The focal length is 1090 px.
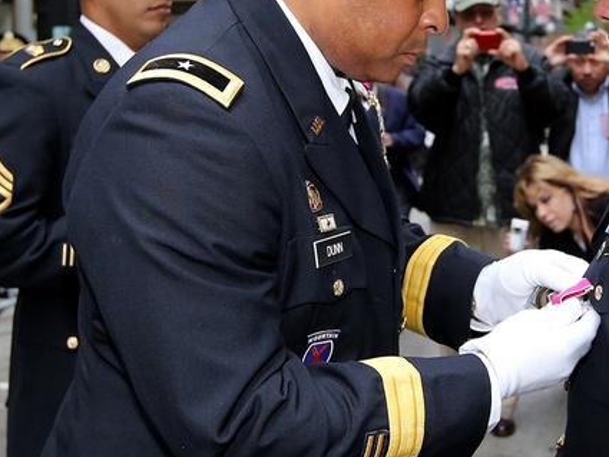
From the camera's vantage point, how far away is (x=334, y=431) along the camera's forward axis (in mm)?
1588

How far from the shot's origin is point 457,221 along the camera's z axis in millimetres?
6377

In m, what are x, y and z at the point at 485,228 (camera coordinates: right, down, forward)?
(1.06, 0.00, 6.30)

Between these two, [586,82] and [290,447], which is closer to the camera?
[290,447]

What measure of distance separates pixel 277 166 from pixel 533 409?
4964 millimetres

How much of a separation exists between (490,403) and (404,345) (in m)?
5.86

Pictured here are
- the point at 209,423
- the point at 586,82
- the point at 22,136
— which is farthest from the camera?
the point at 586,82

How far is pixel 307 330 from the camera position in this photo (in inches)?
69.8

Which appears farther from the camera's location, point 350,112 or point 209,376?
point 350,112

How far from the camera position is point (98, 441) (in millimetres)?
1857

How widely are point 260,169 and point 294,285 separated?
21 cm

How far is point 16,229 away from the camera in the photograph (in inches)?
118

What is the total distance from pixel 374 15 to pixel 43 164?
156 centimetres

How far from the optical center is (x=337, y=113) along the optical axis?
1.87 meters

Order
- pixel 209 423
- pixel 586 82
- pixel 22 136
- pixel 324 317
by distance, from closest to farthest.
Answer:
1. pixel 209 423
2. pixel 324 317
3. pixel 22 136
4. pixel 586 82

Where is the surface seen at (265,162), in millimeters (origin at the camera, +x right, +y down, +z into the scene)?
(-56, -99, 1639)

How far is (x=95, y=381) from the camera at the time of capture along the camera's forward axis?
1883 millimetres

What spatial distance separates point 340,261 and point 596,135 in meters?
5.12

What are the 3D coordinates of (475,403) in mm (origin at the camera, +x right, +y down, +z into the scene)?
(269, 276, 1704)

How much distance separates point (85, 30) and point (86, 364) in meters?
1.71

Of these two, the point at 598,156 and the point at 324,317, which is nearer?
the point at 324,317

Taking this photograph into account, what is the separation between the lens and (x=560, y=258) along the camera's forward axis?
2.37m

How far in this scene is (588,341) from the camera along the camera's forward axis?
1905 millimetres
